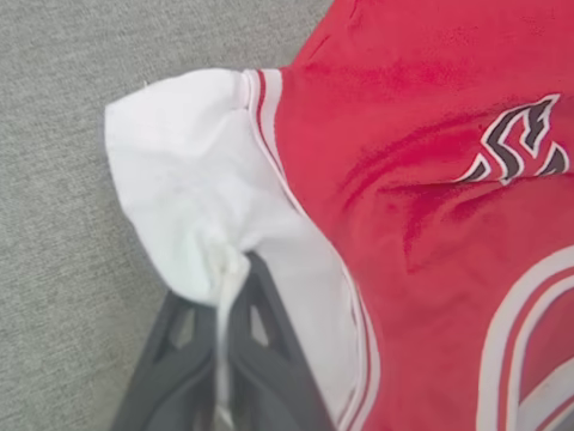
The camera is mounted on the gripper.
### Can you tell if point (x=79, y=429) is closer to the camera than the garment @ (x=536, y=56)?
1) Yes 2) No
1)

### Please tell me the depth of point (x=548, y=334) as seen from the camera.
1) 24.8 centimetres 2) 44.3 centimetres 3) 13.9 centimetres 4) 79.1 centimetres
1)

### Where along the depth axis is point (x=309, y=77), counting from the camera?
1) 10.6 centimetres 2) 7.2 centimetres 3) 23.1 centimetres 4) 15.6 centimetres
3)

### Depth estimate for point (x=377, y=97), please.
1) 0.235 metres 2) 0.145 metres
1)

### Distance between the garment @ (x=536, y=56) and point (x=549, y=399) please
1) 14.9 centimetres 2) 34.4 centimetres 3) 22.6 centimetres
1)

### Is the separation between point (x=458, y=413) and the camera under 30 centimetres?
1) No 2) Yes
2)

